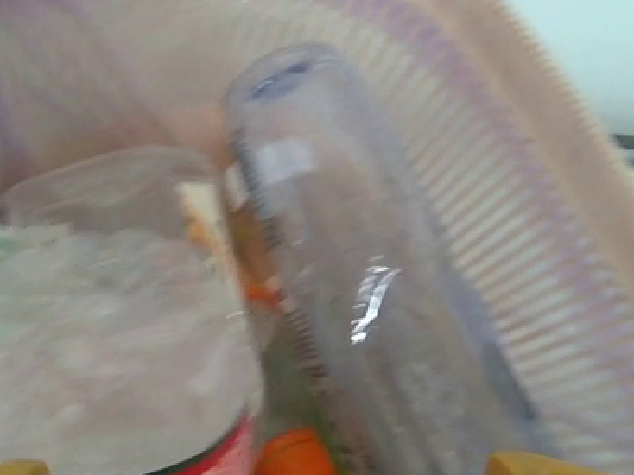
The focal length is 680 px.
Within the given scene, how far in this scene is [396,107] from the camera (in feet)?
0.828

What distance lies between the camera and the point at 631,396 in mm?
207

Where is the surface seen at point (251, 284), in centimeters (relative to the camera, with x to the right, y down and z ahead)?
(-2.8, 2.0, 28.5)

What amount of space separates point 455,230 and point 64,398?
17.4 centimetres

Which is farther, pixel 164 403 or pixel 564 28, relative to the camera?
pixel 564 28

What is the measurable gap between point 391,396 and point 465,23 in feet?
0.391

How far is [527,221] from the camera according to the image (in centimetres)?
22.7

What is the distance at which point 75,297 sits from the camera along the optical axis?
12.6cm

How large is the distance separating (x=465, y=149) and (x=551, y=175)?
0.109 ft

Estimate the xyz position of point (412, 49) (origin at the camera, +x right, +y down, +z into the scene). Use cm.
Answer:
(3.2, -6.4, 23.5)

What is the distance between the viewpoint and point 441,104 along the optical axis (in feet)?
0.780

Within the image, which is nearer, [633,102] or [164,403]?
[164,403]

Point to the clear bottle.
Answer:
(382, 308)

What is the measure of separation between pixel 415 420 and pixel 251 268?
0.327ft

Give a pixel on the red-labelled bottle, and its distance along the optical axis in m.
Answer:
(125, 394), 0.117 m

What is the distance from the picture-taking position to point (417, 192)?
223 millimetres

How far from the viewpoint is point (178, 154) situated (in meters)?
0.231

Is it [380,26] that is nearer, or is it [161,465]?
[161,465]

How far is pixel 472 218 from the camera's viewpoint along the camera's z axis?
0.247 m
